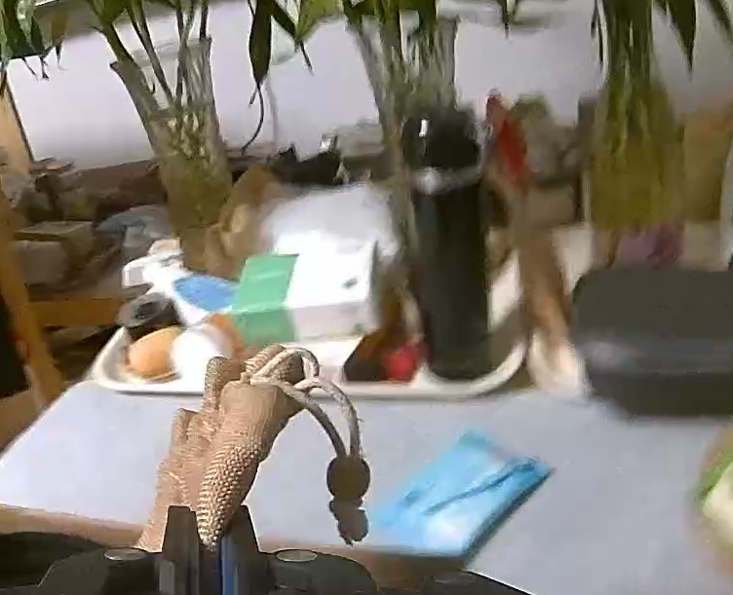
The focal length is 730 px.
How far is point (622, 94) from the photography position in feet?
2.188

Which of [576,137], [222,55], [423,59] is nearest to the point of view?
[423,59]

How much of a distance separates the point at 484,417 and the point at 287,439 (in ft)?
0.553

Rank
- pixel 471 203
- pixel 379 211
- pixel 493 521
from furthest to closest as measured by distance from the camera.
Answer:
1. pixel 379 211
2. pixel 471 203
3. pixel 493 521

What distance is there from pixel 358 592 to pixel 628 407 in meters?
0.522

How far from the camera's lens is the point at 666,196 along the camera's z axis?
695 millimetres

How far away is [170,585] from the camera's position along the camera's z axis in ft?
0.308

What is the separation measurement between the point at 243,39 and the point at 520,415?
91.5 centimetres

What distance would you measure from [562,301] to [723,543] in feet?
0.852

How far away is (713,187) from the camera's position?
0.844 meters

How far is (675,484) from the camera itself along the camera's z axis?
0.506 m

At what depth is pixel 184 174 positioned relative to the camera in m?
0.771

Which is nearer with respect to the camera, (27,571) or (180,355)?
(27,571)

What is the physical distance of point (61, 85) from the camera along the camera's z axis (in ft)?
4.425

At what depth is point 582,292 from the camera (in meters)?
0.621

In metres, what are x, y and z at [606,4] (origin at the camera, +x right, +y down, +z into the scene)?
(0.238, -0.275, 0.632)

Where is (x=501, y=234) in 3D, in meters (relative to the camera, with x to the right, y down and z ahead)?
(0.162, -0.075, 0.862)

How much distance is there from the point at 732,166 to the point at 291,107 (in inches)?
32.05

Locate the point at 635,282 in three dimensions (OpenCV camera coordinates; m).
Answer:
(0.239, -0.016, 0.618)

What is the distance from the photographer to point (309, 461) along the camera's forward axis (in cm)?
58.5

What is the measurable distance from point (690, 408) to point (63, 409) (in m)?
0.589

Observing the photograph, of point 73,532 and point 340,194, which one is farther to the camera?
point 340,194

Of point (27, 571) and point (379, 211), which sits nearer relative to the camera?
point (27, 571)
